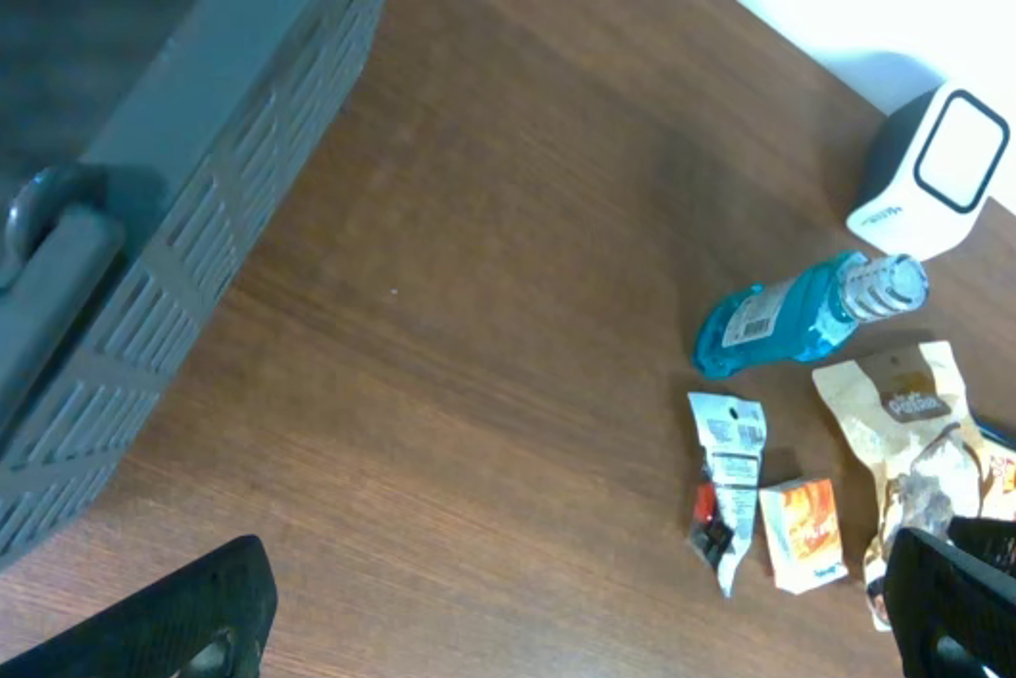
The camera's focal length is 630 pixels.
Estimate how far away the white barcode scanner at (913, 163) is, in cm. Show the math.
Real size ≈ 10.4 cm
Edges: (872, 143), (984, 199)
Apparent size = √((984 - 872)² + (199 - 143)²) = 125 px
Distance from the camera = focal length · real size / apparent size = 630 · 10.4 / 125 = 52.4 cm
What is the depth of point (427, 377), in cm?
39.6
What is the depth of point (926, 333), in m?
0.57
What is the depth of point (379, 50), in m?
0.41
